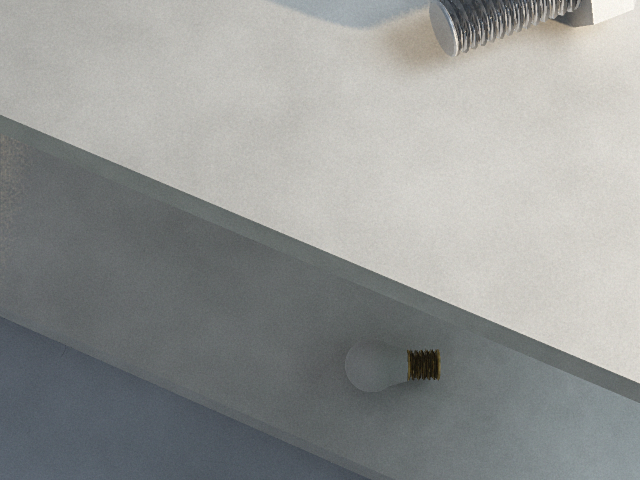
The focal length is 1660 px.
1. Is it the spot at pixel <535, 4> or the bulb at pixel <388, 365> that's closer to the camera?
spot at pixel <535, 4>
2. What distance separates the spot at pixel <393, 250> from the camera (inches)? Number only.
20.4
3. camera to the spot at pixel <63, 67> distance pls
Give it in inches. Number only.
21.4
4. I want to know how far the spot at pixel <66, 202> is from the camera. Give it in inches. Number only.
29.6
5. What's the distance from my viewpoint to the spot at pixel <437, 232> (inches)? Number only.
20.5
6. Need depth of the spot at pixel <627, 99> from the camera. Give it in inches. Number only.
21.3
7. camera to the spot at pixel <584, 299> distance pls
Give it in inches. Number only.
20.2
